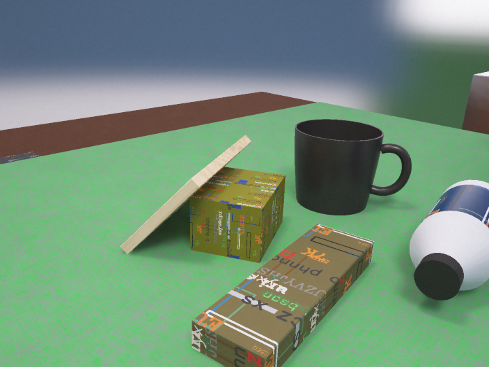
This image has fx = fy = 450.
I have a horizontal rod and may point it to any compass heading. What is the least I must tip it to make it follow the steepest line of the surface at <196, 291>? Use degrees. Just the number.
0
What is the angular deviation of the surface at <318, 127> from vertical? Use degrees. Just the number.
2
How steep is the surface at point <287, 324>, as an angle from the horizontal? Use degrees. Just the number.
0
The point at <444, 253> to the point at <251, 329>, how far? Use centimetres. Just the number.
14.8
